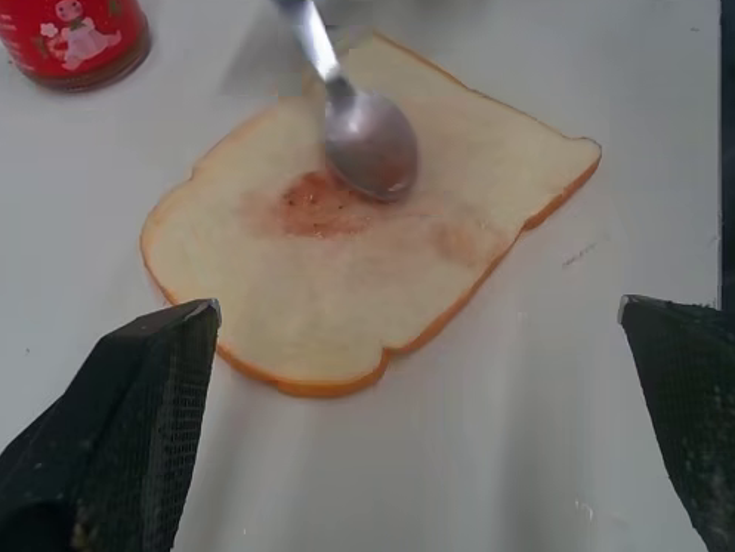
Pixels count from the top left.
**Estimate the camera's range to the spot at pixel (130, 497).
a) 32 mm b) 65 mm c) 277 mm d) 134 mm**
b

**Tell me if the spot at pixel (639, 224) is nearer to the camera than 140 mm.
a) Yes b) No**
b

**Which one is deeper in the image, the spot at pixel (534, 532) or the spot at pixel (130, 355)?
a) the spot at pixel (130, 355) b) the spot at pixel (534, 532)**
b

